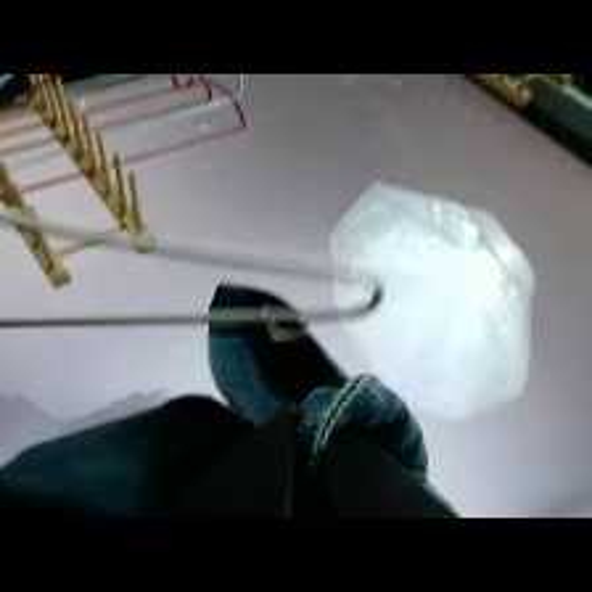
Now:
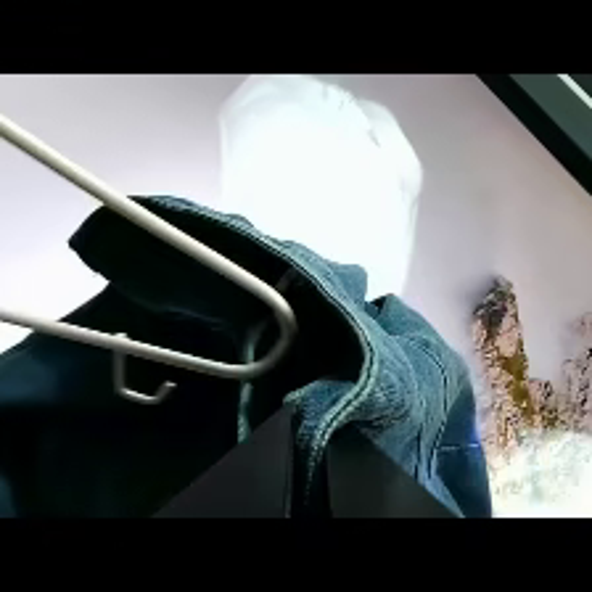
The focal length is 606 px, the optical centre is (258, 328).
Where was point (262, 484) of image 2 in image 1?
on the gripper
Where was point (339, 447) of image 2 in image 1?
on the gripper
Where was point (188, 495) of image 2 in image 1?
on the gripper
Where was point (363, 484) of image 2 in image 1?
on the gripper
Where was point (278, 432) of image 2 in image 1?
on the gripper
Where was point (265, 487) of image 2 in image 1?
on the gripper
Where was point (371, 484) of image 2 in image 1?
on the gripper
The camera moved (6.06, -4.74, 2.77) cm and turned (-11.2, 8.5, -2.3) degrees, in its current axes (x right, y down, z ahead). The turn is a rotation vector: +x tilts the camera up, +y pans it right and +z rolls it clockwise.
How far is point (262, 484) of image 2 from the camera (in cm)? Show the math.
In image 1: it moves with the camera, so can't triangulate
Depth ≈ 11.5 cm
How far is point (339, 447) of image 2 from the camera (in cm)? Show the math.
In image 1: it moves with the camera, so can't triangulate
Depth ≈ 13.3 cm
